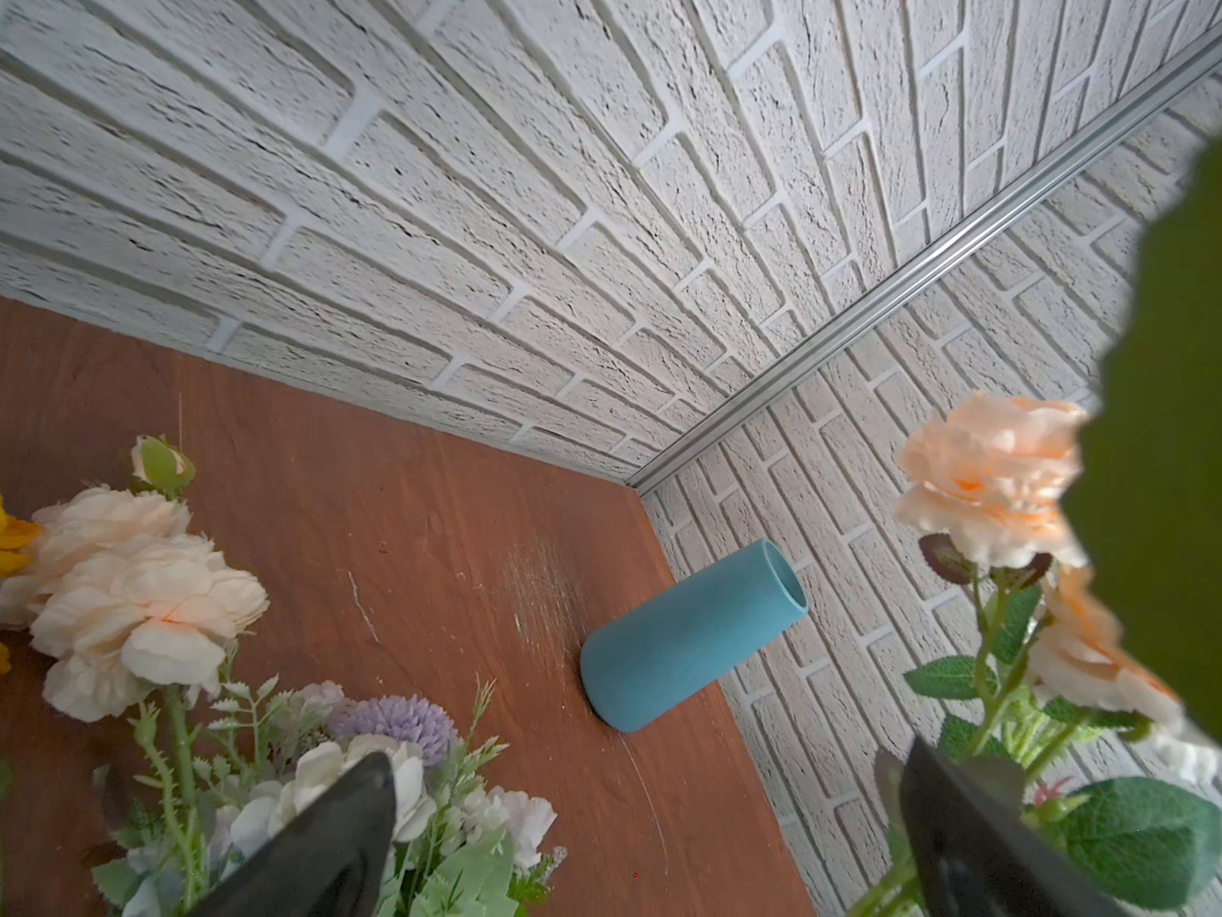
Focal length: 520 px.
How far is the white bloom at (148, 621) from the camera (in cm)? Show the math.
Actual size ≈ 6.1 cm
Endpoints: (126, 541), (166, 683)
Size in pixels = √((166 - 126)² + (683 - 541)²) = 148 px
Distance from the camera = focal length · actual size / size in pixels = 520 · 6.1 / 148 = 21.4 cm
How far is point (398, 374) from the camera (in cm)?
49.4
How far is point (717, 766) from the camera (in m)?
0.62
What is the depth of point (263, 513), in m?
0.35
